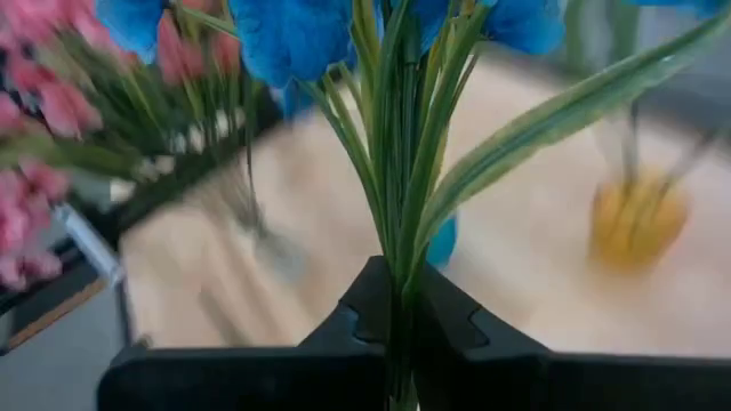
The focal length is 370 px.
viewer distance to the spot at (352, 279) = 47 cm.
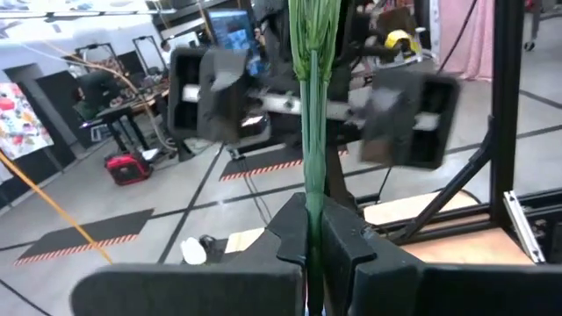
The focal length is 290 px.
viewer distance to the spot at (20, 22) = 462 cm.
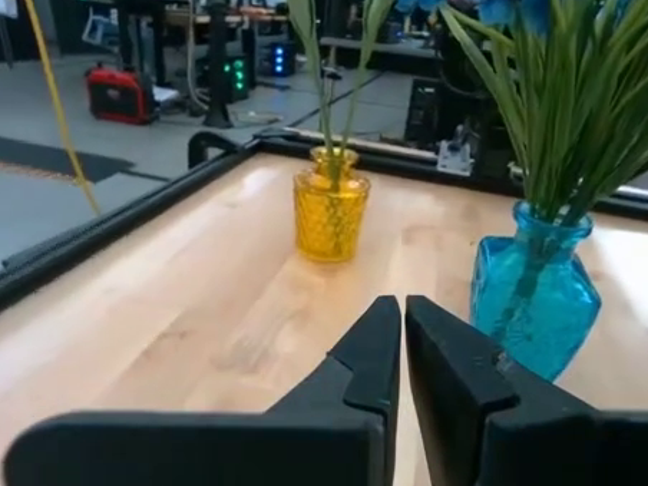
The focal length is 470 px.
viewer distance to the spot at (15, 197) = 268 cm.
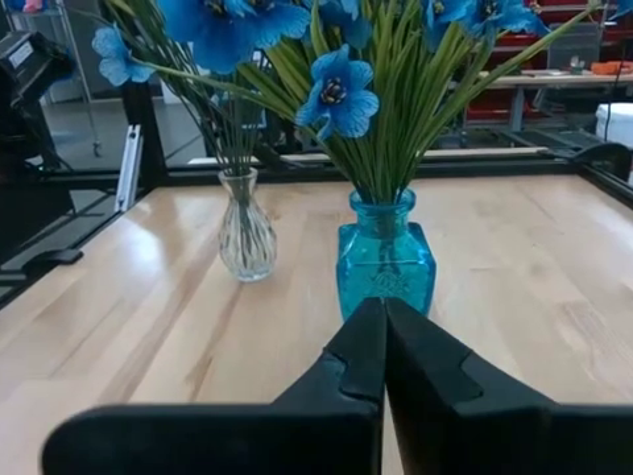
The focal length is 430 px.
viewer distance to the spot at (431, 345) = 8 cm.
